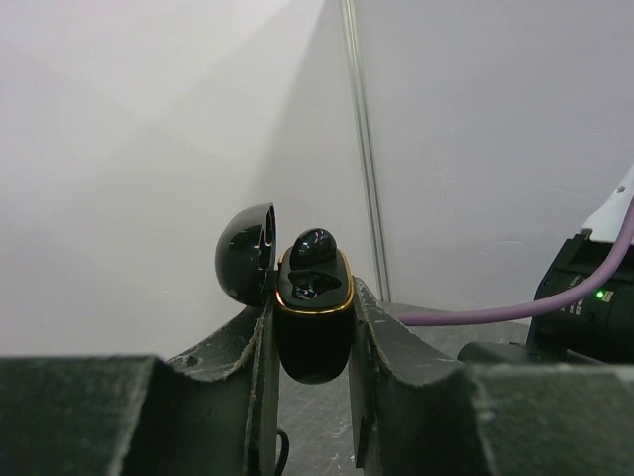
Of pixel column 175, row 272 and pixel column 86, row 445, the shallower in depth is pixel column 86, row 445.
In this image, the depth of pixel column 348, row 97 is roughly 1.022m.
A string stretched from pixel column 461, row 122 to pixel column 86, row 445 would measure 0.924m.
